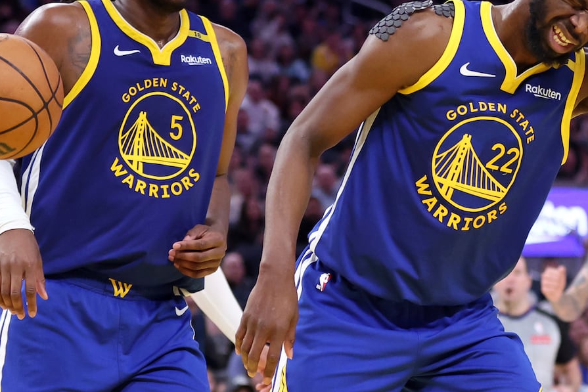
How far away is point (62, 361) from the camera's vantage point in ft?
11.6

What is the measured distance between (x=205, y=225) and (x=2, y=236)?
2.26ft

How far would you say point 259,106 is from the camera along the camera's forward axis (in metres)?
13.9

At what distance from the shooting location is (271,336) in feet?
10.0

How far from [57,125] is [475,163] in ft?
4.28

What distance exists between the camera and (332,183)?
40.8 ft

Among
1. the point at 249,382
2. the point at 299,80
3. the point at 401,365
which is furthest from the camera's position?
the point at 299,80

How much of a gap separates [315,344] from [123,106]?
0.97 metres

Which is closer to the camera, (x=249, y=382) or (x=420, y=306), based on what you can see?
(x=420, y=306)

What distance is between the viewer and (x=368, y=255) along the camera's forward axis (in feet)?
11.4

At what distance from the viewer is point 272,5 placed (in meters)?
16.2

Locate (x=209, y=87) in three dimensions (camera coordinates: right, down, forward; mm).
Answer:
(-276, -357, 3840)

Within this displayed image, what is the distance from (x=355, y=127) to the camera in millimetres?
3453

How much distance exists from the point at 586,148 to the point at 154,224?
12114mm

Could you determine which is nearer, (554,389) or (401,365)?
(401,365)

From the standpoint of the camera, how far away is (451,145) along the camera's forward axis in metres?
3.42

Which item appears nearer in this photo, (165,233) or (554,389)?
(165,233)

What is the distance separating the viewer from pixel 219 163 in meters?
3.99

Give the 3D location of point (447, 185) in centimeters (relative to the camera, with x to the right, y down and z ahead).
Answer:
(45, -3, 342)

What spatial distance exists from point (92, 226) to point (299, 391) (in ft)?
2.75

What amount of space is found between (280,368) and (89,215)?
0.76 m

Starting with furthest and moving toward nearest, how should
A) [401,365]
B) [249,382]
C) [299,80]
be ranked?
1. [299,80]
2. [249,382]
3. [401,365]

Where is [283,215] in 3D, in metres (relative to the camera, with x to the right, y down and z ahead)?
(-0.03, 0.05, 3.24)
